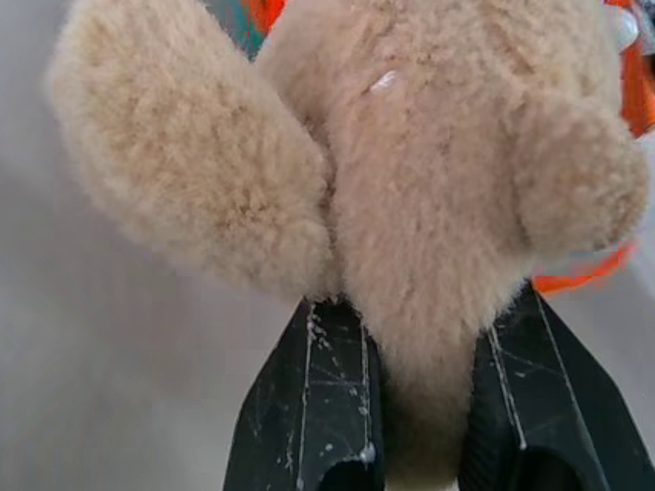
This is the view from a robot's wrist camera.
Prompt: How far away from the viewer does the plush toy located at [379, 183] sit, in meters? Number only.
Response: 0.069

Prompt: How far is the surface at [134, 329] from me, looking through this camera, in meters? Number only.
Response: 0.125

Prompt: Could you work out the distance between the surface at [566, 86] and the plush toy located at [379, 183], in meters? Number only.
Response: 0.026

Prompt: Guess how far the surface at [529, 224] is from the lens. Measure in meters. Number only.
Response: 0.068

Prompt: How far back from the lens is the surface at [213, 319], in meters? Number only.
Response: 0.137

